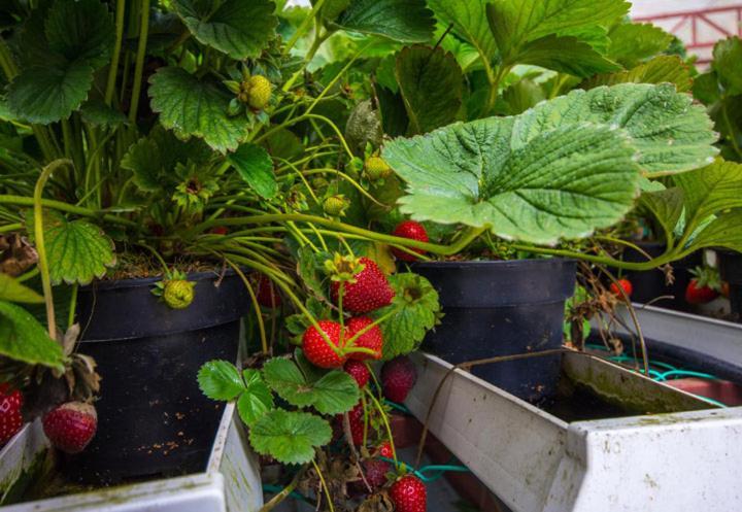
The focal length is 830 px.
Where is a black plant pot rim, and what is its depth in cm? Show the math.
Position in the image: (155, 279)
Opposite edges: (83, 286), (234, 272)
Size in the image = sqrt((234 - 83)^2 + (286 - 272)^2) = 152 px
Real size: about 12.7 cm
Depth = focal length * real size / size in the image = 830 * 12.7 / 152 = 69.3 cm
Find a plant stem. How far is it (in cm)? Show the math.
Position in the image: (41, 243)
Opposite edges: (45, 167), (52, 338)
Size in the image = sqrt((52 - 45)^2 + (338 - 167)^2) = 171 px
Real size: about 11.7 cm
Depth = focal length * real size / size in the image = 830 * 11.7 / 171 = 56.8 cm
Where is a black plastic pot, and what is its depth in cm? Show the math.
Position in the image: (154, 375)
Opposite edges: (123, 478), (191, 274)
Size in the image = sqrt((191 - 123)^2 + (478 - 274)^2) = 215 px
Real size: about 18.7 cm
Depth = focal length * real size / size in the image = 830 * 18.7 / 215 = 72.2 cm
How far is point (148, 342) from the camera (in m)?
0.713
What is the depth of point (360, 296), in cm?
73.5
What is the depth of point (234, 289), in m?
0.765
